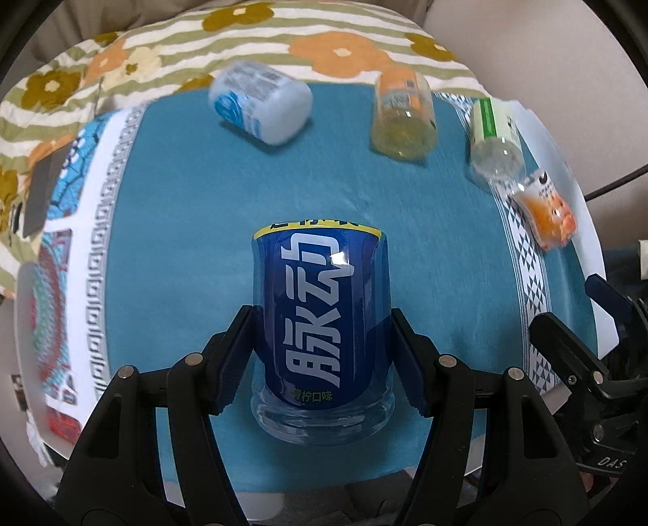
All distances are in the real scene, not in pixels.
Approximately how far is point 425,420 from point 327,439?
136mm

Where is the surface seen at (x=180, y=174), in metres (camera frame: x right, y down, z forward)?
(-0.125, -0.065, 0.189)

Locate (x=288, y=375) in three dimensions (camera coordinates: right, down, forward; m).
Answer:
(-0.011, 0.043, 0.075)

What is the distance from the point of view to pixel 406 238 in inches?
7.68

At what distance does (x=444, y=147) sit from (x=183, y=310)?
11.40 inches

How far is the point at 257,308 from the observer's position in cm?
8.8

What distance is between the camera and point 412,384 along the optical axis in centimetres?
7.1

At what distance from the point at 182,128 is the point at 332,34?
660 millimetres

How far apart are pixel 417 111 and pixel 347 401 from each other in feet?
0.647

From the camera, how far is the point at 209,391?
2.39 inches

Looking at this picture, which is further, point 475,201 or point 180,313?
point 475,201

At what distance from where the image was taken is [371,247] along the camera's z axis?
0.089 meters

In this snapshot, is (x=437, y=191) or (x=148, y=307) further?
(x=437, y=191)

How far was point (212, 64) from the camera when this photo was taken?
48.3 cm

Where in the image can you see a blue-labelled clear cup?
(322, 323)

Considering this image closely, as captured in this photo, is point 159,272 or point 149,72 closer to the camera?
point 159,272

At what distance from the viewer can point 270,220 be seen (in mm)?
186

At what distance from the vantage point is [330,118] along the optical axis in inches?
8.77
